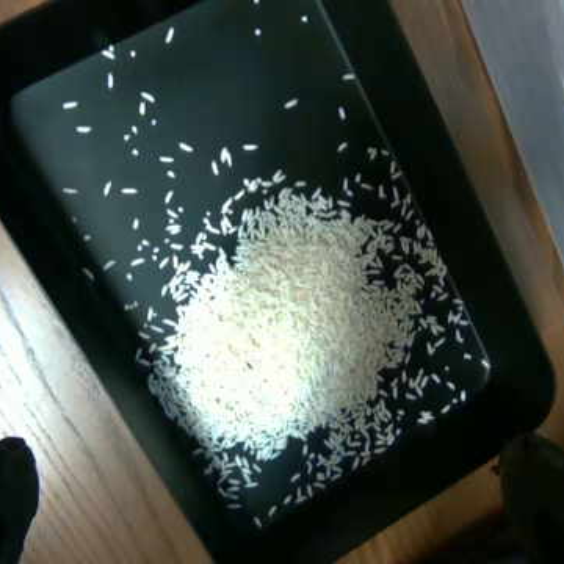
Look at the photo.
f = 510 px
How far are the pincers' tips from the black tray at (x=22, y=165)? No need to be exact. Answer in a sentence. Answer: The black tray at (x=22, y=165) sits 19cm from the gripper's fingertips.
